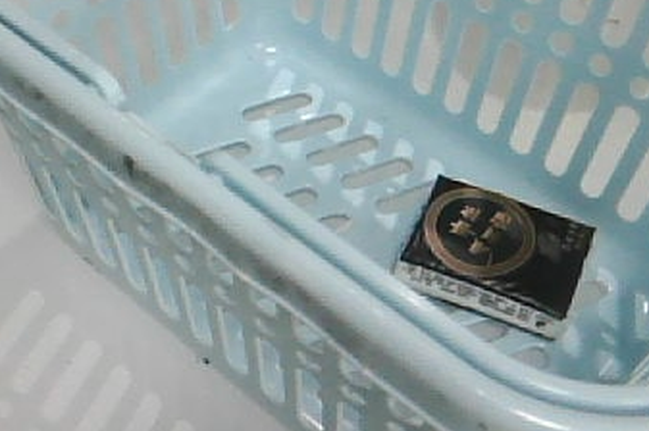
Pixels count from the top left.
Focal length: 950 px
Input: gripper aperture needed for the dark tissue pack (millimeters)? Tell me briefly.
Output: roughly 72 millimeters
